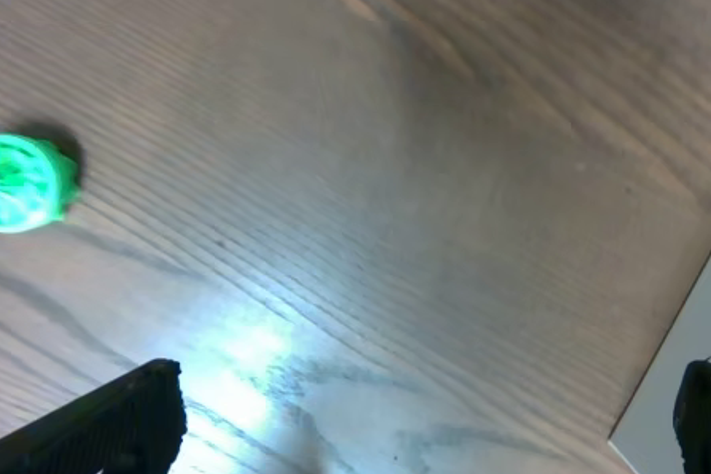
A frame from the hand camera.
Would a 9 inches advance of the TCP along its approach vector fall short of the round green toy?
no

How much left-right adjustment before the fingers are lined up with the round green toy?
About 8.4 inches to the left, I think.

